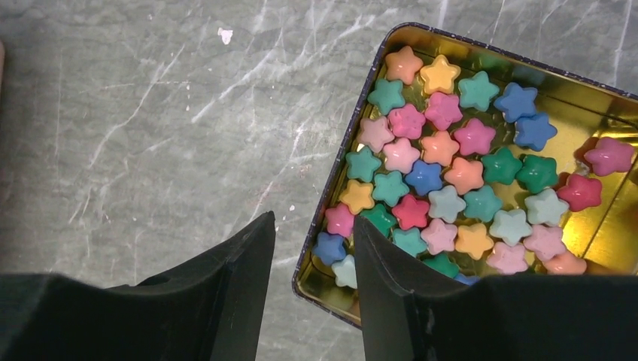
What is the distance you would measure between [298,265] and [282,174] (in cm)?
7.3

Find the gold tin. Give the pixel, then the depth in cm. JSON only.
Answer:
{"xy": [583, 113], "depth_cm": 20.0}

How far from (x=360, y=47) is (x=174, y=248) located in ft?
0.70

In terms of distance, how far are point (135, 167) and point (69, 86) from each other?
8.7 cm

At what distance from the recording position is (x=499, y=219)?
8.13 inches

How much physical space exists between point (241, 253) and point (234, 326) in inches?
0.78

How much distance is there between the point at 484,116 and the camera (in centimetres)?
20.9

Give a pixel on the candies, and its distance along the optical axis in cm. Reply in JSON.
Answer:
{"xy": [445, 181], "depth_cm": 21.5}

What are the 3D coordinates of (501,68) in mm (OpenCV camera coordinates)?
(100, -62, 184)

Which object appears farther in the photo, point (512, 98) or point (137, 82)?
point (137, 82)

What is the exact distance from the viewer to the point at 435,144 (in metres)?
0.21

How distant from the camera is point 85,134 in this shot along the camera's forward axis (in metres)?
0.27

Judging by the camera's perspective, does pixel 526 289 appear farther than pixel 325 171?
No

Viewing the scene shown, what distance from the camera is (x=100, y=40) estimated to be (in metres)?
0.26

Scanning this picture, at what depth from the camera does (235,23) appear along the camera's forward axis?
0.776ft

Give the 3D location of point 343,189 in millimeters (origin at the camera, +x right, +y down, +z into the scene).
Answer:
(13, 7, 224)

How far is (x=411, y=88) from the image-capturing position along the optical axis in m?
0.21

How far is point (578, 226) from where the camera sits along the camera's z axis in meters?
0.21
